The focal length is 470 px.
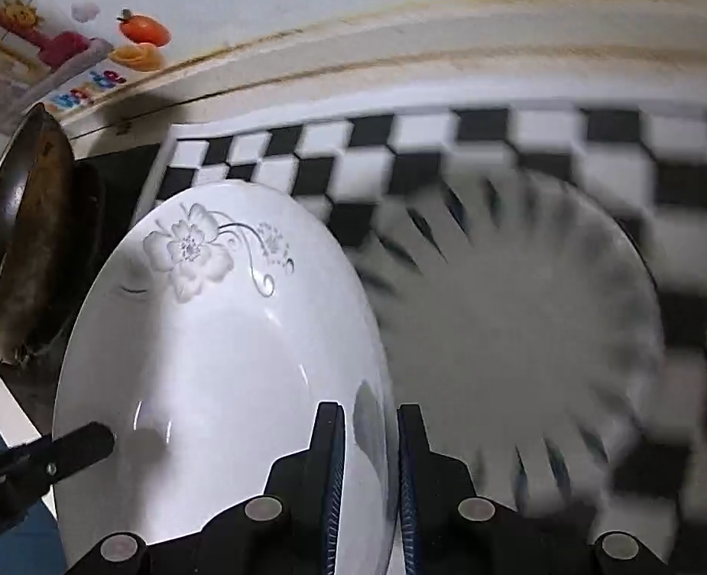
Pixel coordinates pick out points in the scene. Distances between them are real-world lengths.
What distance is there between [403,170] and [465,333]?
5.67 inches

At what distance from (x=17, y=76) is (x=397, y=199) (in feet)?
2.187

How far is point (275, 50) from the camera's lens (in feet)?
1.346

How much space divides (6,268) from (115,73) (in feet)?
1.033

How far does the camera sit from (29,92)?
618mm

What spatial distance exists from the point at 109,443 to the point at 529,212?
0.261 metres

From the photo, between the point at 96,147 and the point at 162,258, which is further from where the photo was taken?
the point at 96,147

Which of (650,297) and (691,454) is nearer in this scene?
(691,454)

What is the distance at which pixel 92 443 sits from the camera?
196 millimetres

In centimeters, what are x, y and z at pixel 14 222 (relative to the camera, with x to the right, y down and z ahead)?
(-32.3, -6.3, 36.4)

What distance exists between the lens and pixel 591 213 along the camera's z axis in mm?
245

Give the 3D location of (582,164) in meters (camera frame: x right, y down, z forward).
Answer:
(0.148, -0.081, 0.276)

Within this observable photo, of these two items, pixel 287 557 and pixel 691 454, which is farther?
pixel 691 454

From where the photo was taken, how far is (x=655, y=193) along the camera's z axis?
243 millimetres

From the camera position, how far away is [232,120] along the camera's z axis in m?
0.482

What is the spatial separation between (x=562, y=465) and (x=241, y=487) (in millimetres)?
163

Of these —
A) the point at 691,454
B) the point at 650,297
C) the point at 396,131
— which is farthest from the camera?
the point at 396,131

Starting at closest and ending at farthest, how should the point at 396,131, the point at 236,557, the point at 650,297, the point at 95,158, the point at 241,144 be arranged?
1. the point at 236,557
2. the point at 650,297
3. the point at 396,131
4. the point at 241,144
5. the point at 95,158

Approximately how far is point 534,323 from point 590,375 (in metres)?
0.043

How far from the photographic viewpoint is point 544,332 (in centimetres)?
24.4

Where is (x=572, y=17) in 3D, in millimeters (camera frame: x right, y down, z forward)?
(151, -190, 266)

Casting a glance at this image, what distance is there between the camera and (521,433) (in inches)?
9.24

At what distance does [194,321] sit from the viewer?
0.609ft
